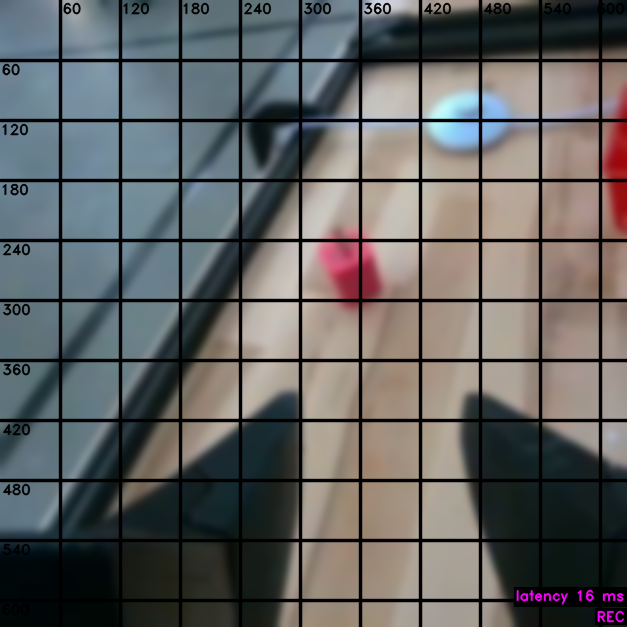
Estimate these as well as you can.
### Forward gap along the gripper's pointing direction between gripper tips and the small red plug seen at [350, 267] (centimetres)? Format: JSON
{"value_cm": 27.2}

